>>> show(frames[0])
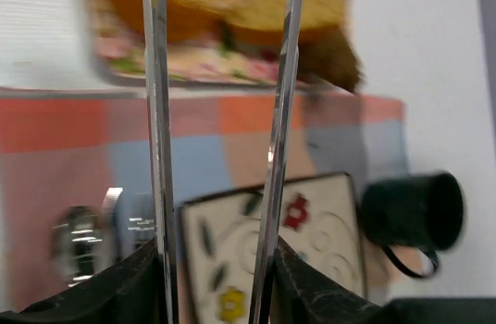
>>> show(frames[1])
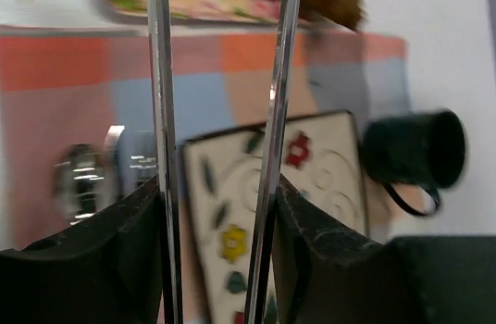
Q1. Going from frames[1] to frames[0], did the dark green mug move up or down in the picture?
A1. Down

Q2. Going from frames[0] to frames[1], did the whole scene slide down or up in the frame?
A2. Up

